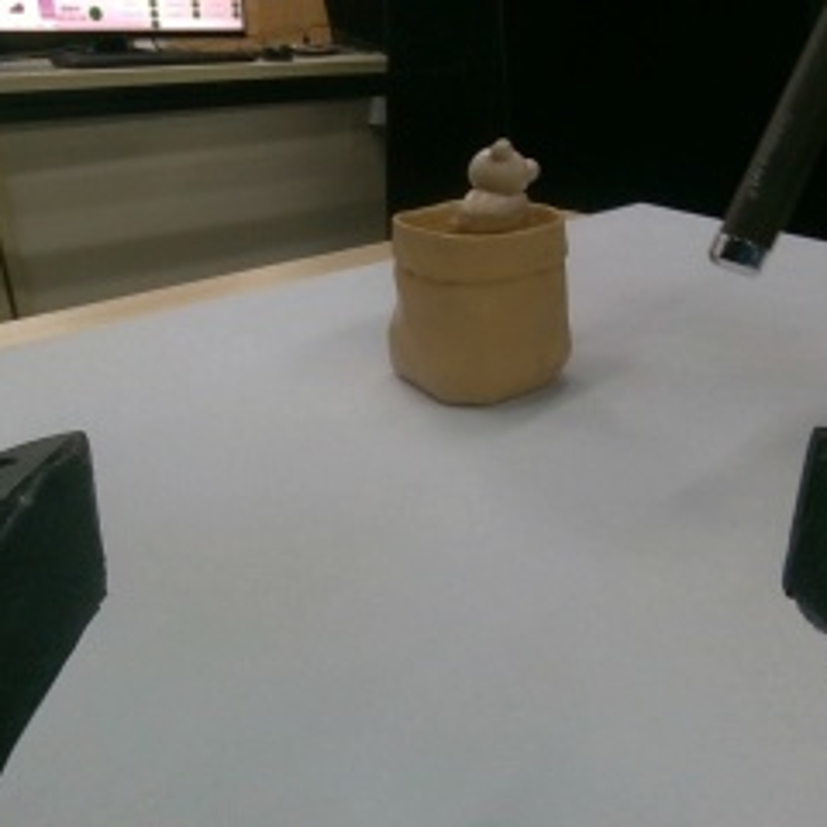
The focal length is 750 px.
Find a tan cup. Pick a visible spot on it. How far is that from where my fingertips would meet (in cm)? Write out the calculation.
Where the fingertips would meet: pixel (433, 464), depth ≈ 11.4 cm
Tan cup: pixel (477, 329), depth ≈ 31.5 cm
Ahead = object depth − fingertip depth = 31.5 − 11.4 = 20.1 cm
Right of the fingertips ≈ 3.5 cm
Down from the fingertips ≈ -4.4 cm
Straight-line distance = √(ahead² + right² + down²) = √(20.1² + 3.5² + (-4.4)²) = 20.9 cm
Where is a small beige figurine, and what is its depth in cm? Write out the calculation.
Location: (504, 174)
Opposite edges: (469, 181), (525, 196)
Span in the image = √((525 − 469)² + (196 − 181)²) = 58 px
Physical span ≈ 2.7 cm
Depth = focal length × physical span ÷ span in the image = 750 × 2.7 ÷ 58 = 34.9 cm
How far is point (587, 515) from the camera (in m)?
0.26
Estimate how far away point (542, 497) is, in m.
0.27
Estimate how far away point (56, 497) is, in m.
0.08
